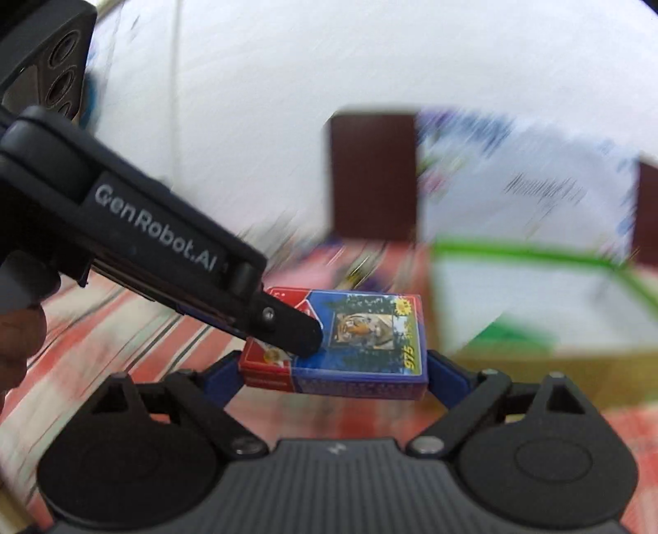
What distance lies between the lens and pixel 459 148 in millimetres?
460

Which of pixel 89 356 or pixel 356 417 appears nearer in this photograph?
pixel 356 417

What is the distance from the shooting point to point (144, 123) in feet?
1.923

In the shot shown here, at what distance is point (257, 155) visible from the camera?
570 mm

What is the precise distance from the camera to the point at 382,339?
122 mm

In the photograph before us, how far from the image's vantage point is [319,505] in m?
0.040

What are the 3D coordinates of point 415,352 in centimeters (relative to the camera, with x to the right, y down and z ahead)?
(3.1, 2.7, 11.8)

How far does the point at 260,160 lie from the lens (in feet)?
1.880

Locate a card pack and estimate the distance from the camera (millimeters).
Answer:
(341,341), 122 millimeters

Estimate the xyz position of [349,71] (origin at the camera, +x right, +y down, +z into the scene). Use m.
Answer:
(0.023, -0.391, 0.466)

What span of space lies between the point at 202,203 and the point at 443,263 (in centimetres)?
54.4

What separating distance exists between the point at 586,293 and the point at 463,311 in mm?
203

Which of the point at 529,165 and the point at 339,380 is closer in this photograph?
the point at 339,380

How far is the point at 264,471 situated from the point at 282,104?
0.613 metres

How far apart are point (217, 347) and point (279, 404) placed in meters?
0.104

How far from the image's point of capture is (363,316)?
0.424 feet

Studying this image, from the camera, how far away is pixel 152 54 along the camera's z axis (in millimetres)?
505

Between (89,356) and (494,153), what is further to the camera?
(494,153)
